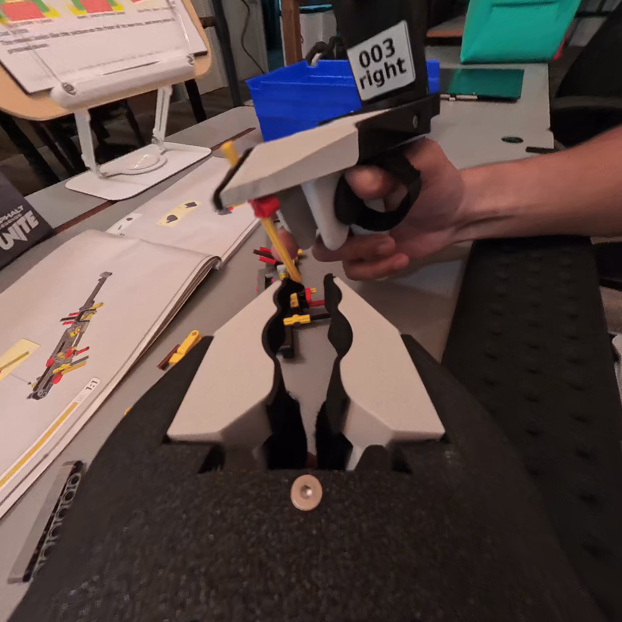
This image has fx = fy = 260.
the open instruction booklet near (87, 323) distance to camera	243 mm.
the point at (208, 441) ↔ the open instruction booklet near (87, 323) distance	258 mm.
estimated 3D distance, the axle near (281, 249) to the grey table near (397, 313)	147 mm.
dist the point at (252, 440) to the point at (37, 250)	445 mm.
estimated 3D distance, the point at (414, 588) to the point at (263, 3)	6284 mm.
the axle near (281, 249) distance from lens	126 mm.
